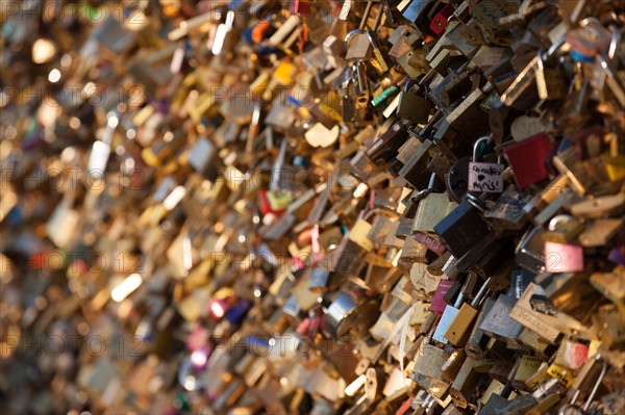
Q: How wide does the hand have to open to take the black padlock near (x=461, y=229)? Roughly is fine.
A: The true width of the black padlock near (x=461, y=229) is 4cm.
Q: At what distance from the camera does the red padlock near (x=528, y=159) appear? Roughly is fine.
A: The distance between the lens and the red padlock near (x=528, y=159) is 113cm.
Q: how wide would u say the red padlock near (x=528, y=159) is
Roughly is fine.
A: The red padlock near (x=528, y=159) measures 5cm across.
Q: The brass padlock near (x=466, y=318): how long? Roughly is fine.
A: Judging from the image, the brass padlock near (x=466, y=318) is about 6cm long.
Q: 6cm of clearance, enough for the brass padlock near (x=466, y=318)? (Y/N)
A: Y
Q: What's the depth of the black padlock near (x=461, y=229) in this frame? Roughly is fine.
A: Along the camera's viewing axis, the black padlock near (x=461, y=229) is 118cm out.
